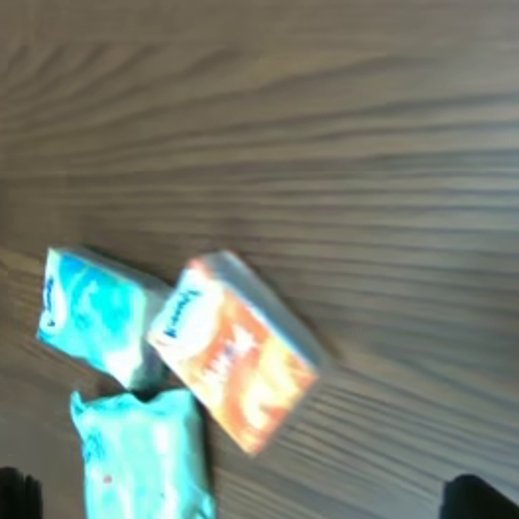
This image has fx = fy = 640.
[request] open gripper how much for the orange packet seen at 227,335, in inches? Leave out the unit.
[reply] 2.9
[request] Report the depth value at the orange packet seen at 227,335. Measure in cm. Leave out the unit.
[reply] 27.5
